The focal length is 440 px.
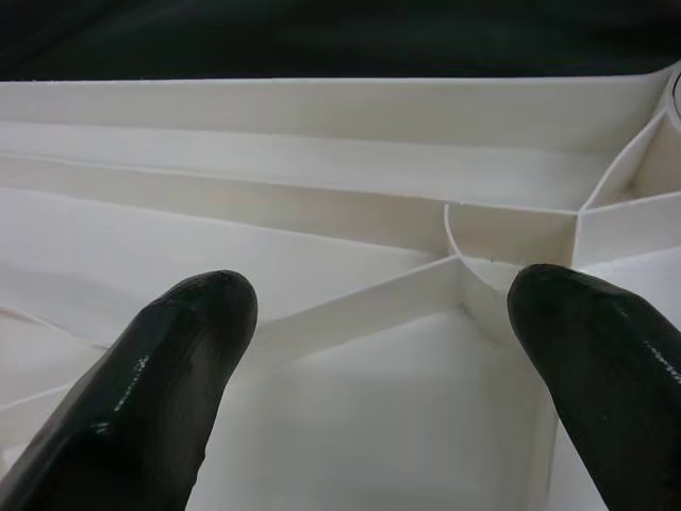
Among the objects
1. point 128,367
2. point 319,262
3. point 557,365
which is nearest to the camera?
point 128,367

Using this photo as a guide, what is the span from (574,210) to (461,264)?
0.166ft

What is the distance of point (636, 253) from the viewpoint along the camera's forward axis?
13.5cm

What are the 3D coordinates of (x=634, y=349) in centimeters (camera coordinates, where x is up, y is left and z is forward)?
(-1.4, -4.2, 6.3)

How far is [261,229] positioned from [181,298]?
0.125 m

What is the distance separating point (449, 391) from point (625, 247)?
7.0 centimetres

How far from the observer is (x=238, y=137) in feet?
0.822

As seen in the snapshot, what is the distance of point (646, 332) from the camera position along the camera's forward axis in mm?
64

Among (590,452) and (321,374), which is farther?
(321,374)

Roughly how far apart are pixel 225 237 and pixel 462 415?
0.425 feet

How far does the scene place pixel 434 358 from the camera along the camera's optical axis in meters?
0.140

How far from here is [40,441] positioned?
0.055 metres

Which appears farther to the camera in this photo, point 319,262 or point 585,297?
point 319,262

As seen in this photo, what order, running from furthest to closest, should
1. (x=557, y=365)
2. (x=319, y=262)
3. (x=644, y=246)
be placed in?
1. (x=319, y=262)
2. (x=644, y=246)
3. (x=557, y=365)

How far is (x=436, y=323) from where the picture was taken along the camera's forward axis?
0.480 feet

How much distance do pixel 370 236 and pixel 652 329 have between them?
4.59 inches

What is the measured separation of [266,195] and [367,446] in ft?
0.357

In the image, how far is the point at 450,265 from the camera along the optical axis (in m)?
0.135

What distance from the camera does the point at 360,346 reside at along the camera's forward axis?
0.492ft

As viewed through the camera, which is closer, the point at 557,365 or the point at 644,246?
the point at 557,365

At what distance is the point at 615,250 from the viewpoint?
13.5 cm

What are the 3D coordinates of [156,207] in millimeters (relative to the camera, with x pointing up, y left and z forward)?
(25, 97, 223)

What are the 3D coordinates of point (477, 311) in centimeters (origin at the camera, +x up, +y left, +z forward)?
(-1.8, -4.2, 13.9)
